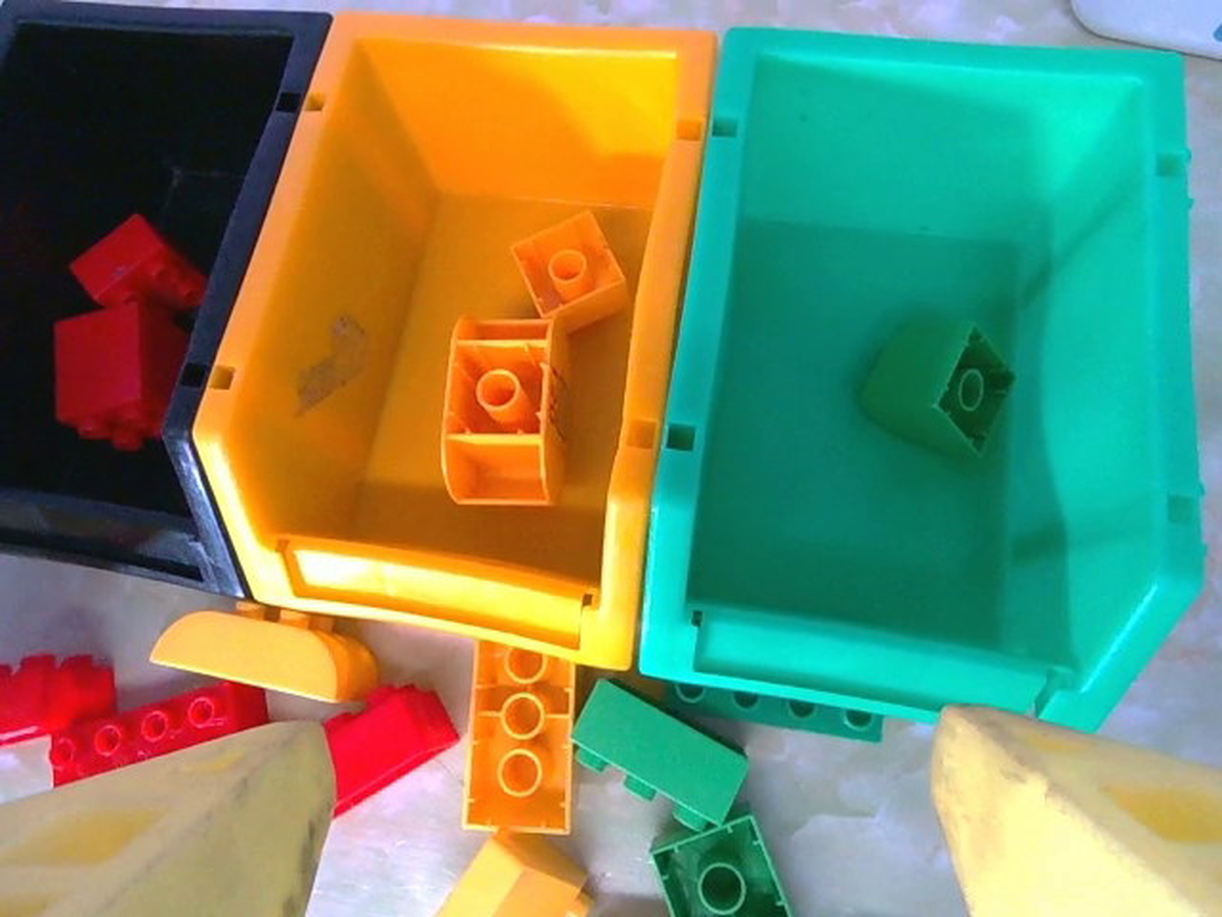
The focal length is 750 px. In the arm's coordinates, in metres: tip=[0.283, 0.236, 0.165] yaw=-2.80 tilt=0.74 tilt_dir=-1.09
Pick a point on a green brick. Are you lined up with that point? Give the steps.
Green brick: at (669, 759)
Where the gripper would land if it went straight down: (690, 714)
Offset right in the image ≈ -0.005 m
Offset up in the image ≈ -0.012 m
Image right, in the arm's axes = (cos(yaw), sin(yaw)) = (cos(-2.80), sin(-2.80)) = (-0.942, -0.335)
Image up, in the arm's axes = (-sin(yaw), cos(yaw)) = (0.335, -0.942)
Move = offset right · image right + offset up · image up = -0.005 · (-0.942, -0.335) + (-0.012) · (0.335, -0.942) = (0.001, 0.013) m
Goal = tip + move = (0.283, 0.236) + (0.001, 0.013) = (0.284, 0.249) m
Distance to move = √(0.001² + 0.013²) = 0.013 m
Lined up (within 0.02 m)? 0.013 < 0.02, so yes
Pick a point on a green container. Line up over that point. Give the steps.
Green container: at (850, 558)
Where the gripper would land if it went straight down: (690, 714)
Offset right in the image ≈ 0.054 m
Offset up in the image ≈ 0.047 m
Image right, in the arm's axes = (cos(yaw), sin(yaw)) = (cos(-2.80), sin(-2.80)) = (-0.942, -0.335)
Image up, in the arm's axes = (-sin(yaw), cos(yaw)) = (0.335, -0.942)
Move = offset right · image right + offset up · image up = 0.054 · (-0.942, -0.335) + 0.047 · (0.335, -0.942) = (-0.035, -0.062) m
Goal = tip + move = (0.283, 0.236) + (-0.035, -0.062) = (0.248, 0.174) m
Distance to move = √((-0.035)² + (-0.062)²) = 0.071 m
Already lined up (within 0.02 m)? 0.071 ≥ 0.02, so no
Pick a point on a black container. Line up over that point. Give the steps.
Black container: at (155, 113)
Where the gripper would land if it went straight down: (690, 714)
Offset right in the image ≈ -0.190 m
Offset up in the image ≈ 0.220 m
Image right, in the arm's axes = (cos(yaw), sin(yaw)) = (cos(-2.80), sin(-2.80)) = (-0.942, -0.335)
Image up, in the arm's axes = (-sin(yaw), cos(yaw)) = (0.335, -0.942)
Move = offset right · image right + offset up · image up = -0.190 · (-0.942, -0.335) + 0.220 · (0.335, -0.942) = (0.253, -0.144) m
Goal = tip + move = (0.283, 0.236) + (0.253, -0.144) = (0.536, 0.092) m
Distance to move = √(0.253² + (-0.144)²) = 0.291 m
Already lined up (within 0.02 m)? 0.291 ≥ 0.02, so no
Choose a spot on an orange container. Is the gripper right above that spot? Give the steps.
Orange container: at (451, 138)
Where the gripper would land if it went straight down: (690, 714)
Offset right in the image ≈ -0.072 m
Offset up in the image ≈ 0.194 m
Image right, in the arm's axes = (cos(yaw), sin(yaw)) = (cos(-2.80), sin(-2.80)) = (-0.942, -0.335)
Image up, in the arm's axes = (-sin(yaw), cos(yaw)) = (0.335, -0.942)
Move = offset right · image right + offset up · image up = -0.072 · (-0.942, -0.335) + 0.194 · (0.335, -0.942) = (0.133, -0.159) m
Goal = tip + move = (0.283, 0.236) + (0.133, -0.159) = (0.416, 0.077) m
Distance to move = √(0.133² + (-0.159)²) = 0.207 m
Lined up (within 0.02 m)? 0.207 ≥ 0.02, so no
